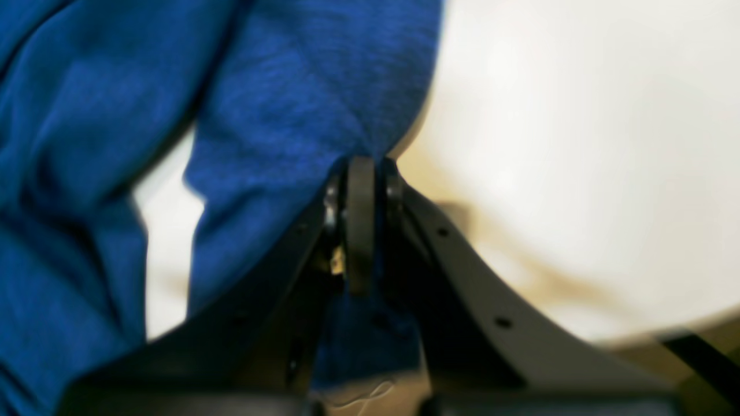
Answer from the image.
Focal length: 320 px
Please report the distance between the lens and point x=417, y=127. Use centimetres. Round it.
12 cm

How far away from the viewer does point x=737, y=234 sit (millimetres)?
136 mm

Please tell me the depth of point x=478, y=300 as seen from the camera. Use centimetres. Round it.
6 cm

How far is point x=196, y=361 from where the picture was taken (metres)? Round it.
0.05 m

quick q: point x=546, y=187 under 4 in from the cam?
no

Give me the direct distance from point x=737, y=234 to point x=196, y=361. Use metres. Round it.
0.21 m

